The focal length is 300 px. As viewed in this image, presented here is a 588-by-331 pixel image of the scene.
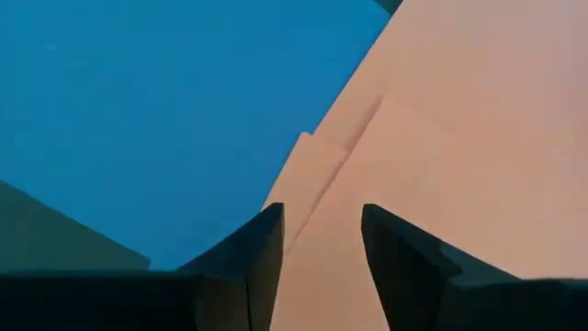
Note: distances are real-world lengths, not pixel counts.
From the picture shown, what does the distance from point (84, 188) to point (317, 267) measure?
0.133 m

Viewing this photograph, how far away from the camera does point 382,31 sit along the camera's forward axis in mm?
196

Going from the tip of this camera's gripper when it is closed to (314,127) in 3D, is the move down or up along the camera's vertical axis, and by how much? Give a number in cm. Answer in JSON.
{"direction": "up", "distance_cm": 4.3}

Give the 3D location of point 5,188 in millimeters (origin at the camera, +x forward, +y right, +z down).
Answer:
(157, -156, 11)

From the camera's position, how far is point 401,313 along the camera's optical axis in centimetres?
7.5

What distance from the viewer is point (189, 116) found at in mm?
174

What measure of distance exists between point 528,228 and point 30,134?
0.285 metres

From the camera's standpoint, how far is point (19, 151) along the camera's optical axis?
0.163m

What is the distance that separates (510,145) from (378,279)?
145 millimetres

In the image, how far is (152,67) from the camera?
181mm

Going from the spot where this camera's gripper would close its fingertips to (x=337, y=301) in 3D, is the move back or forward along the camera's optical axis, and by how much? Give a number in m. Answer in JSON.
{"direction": "forward", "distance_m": 0.040}

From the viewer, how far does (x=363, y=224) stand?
0.342 feet

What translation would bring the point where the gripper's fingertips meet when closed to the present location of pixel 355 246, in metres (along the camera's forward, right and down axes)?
(0.049, 0.021, 0.023)

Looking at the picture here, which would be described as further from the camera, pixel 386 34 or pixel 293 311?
pixel 386 34

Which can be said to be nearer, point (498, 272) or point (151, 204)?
point (498, 272)

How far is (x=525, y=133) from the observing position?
0.593 ft

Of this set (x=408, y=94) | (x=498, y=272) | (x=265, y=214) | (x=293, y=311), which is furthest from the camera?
(x=408, y=94)

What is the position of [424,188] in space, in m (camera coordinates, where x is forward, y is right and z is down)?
(0.168, 0.072, 0.011)

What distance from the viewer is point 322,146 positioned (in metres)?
0.173

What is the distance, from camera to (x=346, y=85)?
7.26 inches

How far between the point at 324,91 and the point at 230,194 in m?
0.084

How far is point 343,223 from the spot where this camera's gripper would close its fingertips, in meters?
0.055

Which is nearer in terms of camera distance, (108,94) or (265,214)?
(265,214)

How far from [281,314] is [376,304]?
0.159ft

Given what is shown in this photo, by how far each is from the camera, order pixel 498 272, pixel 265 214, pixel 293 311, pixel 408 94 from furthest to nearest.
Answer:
pixel 408 94
pixel 293 311
pixel 265 214
pixel 498 272

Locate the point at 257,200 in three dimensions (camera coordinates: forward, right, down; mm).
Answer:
(163, -21, 18)

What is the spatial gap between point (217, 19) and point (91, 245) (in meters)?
0.152
